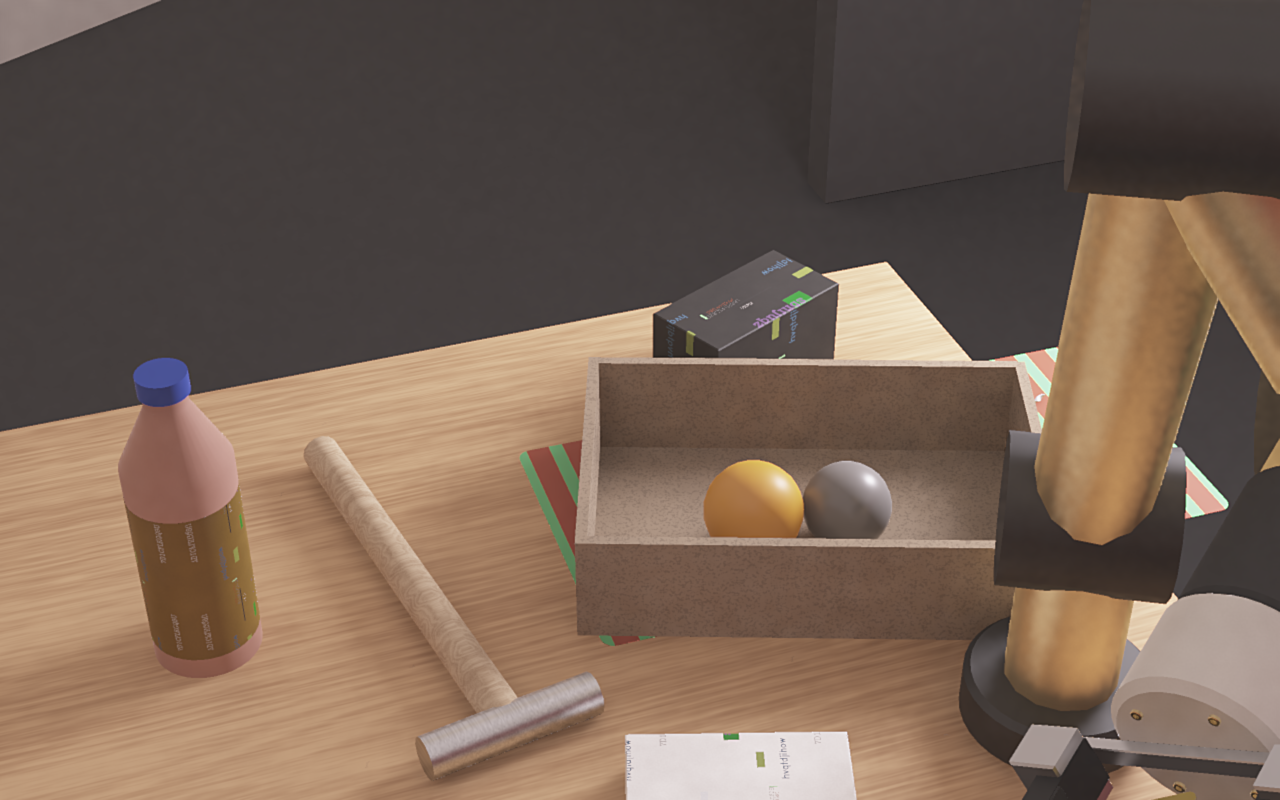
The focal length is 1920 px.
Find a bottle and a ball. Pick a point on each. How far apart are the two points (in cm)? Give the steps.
Bottle: at (188, 530), depth ≈ 110.9 cm
Ball: at (847, 502), depth ≈ 123.0 cm
Gap across the image ≈ 39.4 cm
Depth gap = 123.0 - 110.9 = 12.1 cm
Straight-line distance = sqrt(gap across the image^2 + depth gap^2) = sqrt(39.4^2 + 12.1^2) = 41.2 cm
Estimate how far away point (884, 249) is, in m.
3.202
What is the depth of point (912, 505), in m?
1.306
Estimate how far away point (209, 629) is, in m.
1.155
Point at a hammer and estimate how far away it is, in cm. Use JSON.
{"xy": [450, 638], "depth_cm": 116.8}
